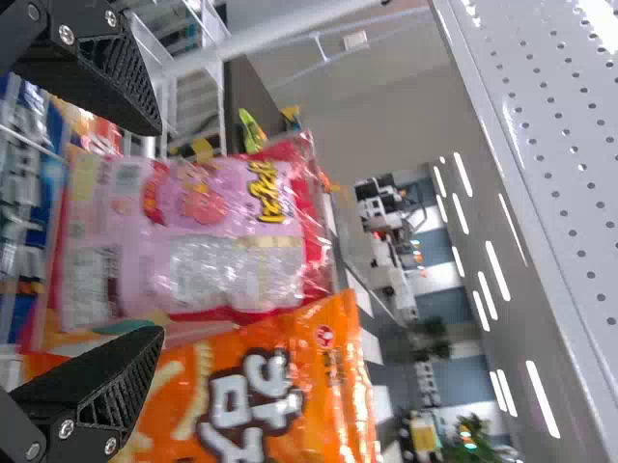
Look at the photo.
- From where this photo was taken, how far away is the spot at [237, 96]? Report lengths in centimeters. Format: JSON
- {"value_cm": 129.9}
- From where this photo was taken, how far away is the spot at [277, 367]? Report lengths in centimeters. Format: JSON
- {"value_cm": 24.9}
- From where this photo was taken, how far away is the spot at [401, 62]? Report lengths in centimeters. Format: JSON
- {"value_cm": 178.8}
